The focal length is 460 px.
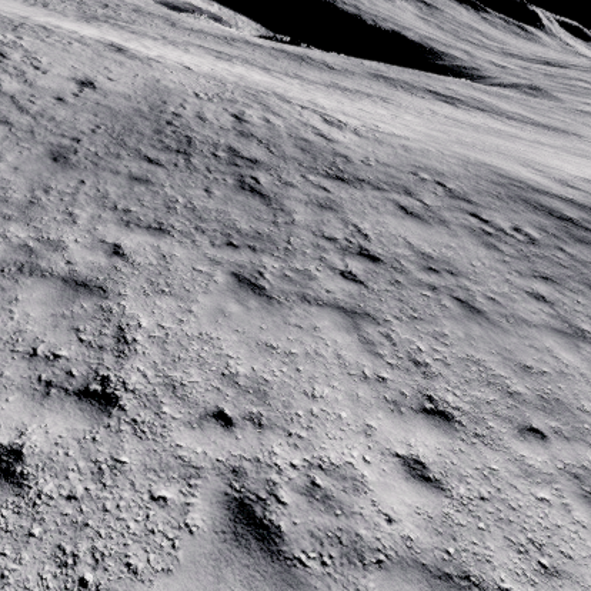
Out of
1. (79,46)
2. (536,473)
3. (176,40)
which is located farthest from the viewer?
(176,40)

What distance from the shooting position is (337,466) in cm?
495

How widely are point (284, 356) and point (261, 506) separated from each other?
2248 millimetres

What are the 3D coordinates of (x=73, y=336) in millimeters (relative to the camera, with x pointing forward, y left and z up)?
(5907, 2769, -507)

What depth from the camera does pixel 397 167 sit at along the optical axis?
14647 millimetres

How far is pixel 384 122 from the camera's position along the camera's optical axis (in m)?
22.1

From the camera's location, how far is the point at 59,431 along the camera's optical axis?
4.74 m

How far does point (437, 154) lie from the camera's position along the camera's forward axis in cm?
1734

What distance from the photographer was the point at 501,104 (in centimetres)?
5332

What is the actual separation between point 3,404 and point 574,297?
10.1 metres

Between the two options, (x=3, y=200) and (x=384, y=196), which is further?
(x=384, y=196)

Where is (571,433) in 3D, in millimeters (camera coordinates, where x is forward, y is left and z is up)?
(6064, -3788, -1881)

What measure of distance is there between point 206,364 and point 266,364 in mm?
775

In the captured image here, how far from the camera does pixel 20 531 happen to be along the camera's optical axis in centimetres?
388

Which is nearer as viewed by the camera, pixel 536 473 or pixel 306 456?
pixel 306 456

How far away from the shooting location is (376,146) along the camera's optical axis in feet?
54.0

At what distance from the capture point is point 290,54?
52147 millimetres

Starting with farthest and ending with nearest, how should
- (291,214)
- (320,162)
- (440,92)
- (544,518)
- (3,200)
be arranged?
(440,92) > (320,162) > (291,214) > (3,200) > (544,518)

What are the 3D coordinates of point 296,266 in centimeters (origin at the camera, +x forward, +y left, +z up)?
(842, -4, 54)

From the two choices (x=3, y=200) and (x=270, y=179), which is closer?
(x=3, y=200)

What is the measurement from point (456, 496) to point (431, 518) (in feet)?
1.53

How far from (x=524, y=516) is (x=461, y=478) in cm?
71

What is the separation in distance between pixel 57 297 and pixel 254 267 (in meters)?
3.08
